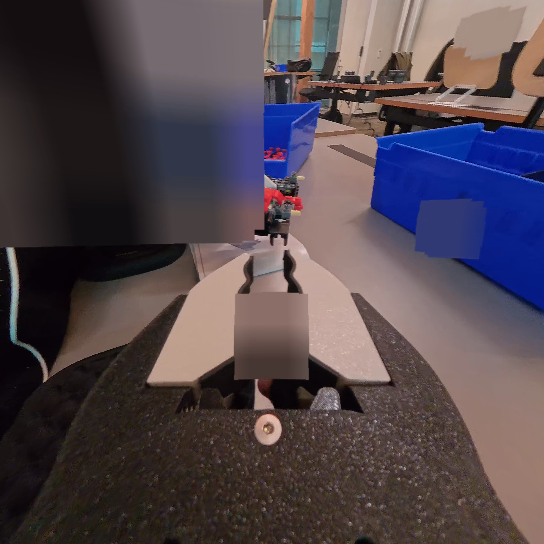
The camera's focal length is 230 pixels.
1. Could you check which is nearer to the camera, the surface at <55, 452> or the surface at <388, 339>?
surface at <388, 339>
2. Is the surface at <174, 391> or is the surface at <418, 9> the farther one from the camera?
surface at <418, 9>
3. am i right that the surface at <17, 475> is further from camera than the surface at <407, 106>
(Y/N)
N
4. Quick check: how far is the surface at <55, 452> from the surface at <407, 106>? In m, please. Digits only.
2.315
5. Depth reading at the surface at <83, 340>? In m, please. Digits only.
0.201
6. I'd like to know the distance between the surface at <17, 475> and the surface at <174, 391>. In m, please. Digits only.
0.145
